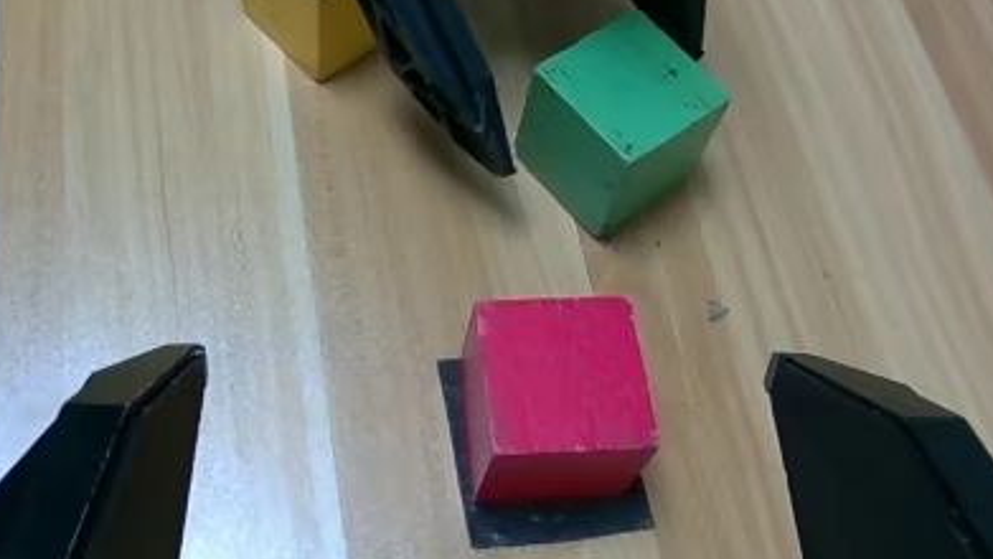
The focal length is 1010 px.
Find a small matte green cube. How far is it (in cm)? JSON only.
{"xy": [623, 113], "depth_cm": 28.1}
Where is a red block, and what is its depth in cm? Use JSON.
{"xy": [554, 374], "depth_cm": 24.2}
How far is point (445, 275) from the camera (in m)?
0.29
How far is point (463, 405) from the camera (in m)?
0.28
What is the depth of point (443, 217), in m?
0.30
